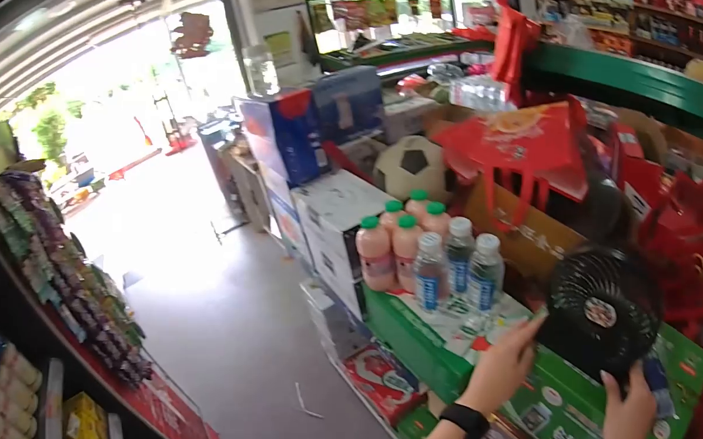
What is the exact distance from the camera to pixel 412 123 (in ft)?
4.336

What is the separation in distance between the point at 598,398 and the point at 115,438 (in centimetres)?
99.7

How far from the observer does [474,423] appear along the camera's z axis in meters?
0.315

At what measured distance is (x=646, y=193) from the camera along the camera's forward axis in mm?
652

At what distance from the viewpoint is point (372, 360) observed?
4.695ft

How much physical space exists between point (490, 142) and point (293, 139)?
48.7cm

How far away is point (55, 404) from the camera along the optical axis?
484 millimetres

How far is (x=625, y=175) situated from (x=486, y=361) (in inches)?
26.49

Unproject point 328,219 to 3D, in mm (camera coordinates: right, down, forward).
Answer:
(-52, 1, 827)

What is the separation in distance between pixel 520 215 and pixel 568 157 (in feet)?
0.567

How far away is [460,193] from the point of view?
0.904 metres

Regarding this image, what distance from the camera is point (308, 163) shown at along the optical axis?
946 millimetres

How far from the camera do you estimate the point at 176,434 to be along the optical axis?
0.939 metres

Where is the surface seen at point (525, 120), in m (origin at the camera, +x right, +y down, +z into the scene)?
(0.456, -0.273, 0.855)

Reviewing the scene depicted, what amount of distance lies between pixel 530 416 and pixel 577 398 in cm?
11.9

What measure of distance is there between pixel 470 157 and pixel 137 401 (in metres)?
1.108

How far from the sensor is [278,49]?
2364mm

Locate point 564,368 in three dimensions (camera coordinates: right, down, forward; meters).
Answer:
(0.262, 0.172, 0.357)
